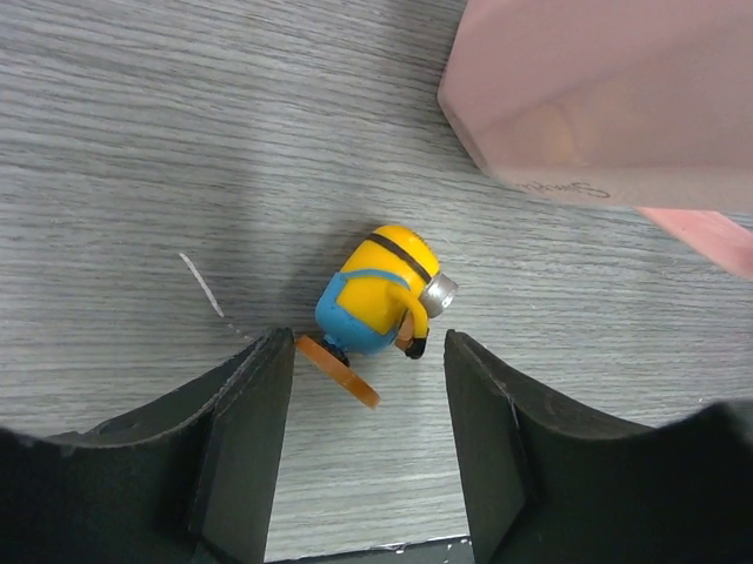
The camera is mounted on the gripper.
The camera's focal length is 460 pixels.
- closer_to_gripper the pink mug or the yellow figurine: the yellow figurine
